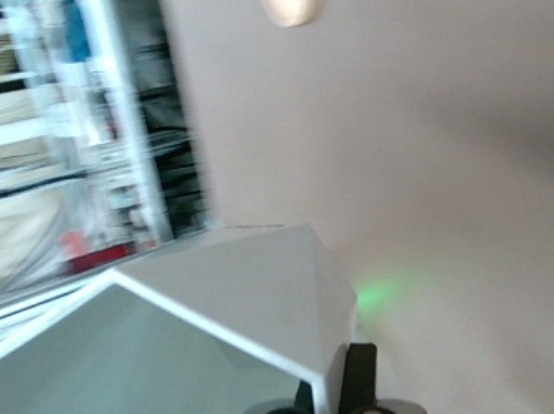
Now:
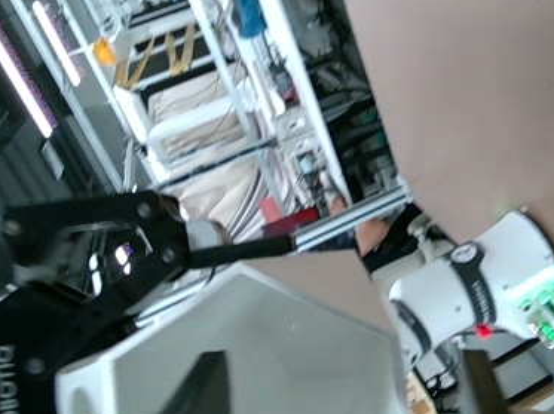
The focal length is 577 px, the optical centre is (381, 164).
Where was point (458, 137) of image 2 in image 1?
[264, 188]
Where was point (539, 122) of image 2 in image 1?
[327, 183]
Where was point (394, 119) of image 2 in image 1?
[209, 165]
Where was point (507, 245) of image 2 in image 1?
hidden
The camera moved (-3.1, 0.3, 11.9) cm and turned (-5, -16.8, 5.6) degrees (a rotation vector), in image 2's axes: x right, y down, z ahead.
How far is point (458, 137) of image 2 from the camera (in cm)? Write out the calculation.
Match in image 1: (264, 188)
Lens distortion: small
With the camera's turn undone = (264, 188) rotated by (5, 16.8, -5.6) degrees = (435, 140)
Parallax in x = 435 - 458 = -23 px
Pixels from centre = 435 - 381 = 54 px
Depth = (focal length * move right - pixels from centre * move ahead) / parallax = (577 * (-3.1) - 54 * 11.9) / (-23) = (-1788.7 - 642.6) / (-23) = -2431.3 / (-23) = 105.7 cm
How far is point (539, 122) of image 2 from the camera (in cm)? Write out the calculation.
Match in image 1: (327, 183)
Lens distortion: small
With the camera's turn undone = (327, 183) rotated by (5, 16.8, -5.6) degrees = (497, 129)
Parallax in x = 497 - 539 = -42 px
Pixels from centre = 497 - 381 = 116 px
Depth = (focal length * move right - pixels from centre * move ahead) / parallax = (577 * (-3.1) - 116 * 11.9) / (-42) = (-1788.7 - 1380.4) / (-42) = -3169.1 / (-42) = 75.5 cm
